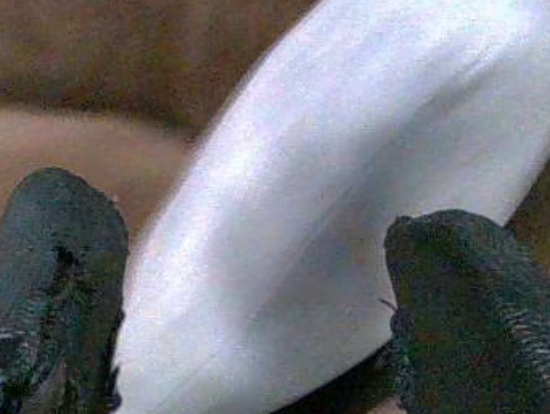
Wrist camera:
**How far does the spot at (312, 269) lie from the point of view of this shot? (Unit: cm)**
Estimated at 34.3cm.

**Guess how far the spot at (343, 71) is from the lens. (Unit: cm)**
Roughly 32.9cm.

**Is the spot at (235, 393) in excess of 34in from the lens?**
No

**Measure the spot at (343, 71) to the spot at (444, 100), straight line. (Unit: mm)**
About 53mm apart.

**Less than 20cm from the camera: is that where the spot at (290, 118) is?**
No

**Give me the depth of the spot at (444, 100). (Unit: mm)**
Depth: 306mm.

